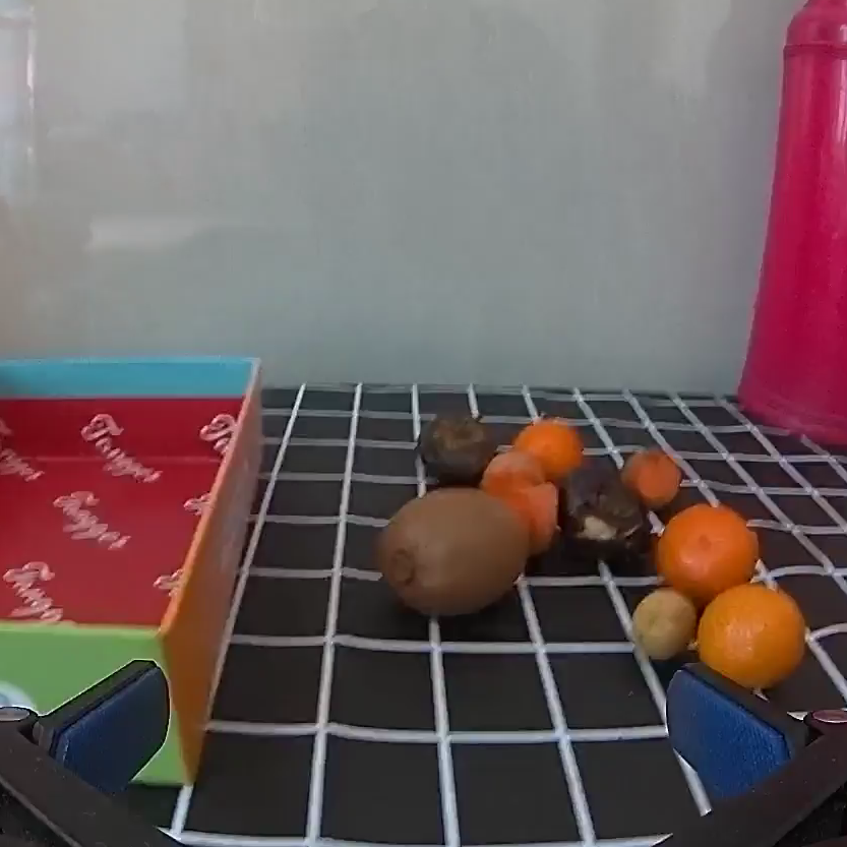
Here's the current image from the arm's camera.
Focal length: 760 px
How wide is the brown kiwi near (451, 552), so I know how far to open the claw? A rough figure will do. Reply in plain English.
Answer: It's about 0.06 metres across.
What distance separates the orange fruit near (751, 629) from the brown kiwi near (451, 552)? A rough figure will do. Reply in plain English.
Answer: That's roughly 0.11 metres.
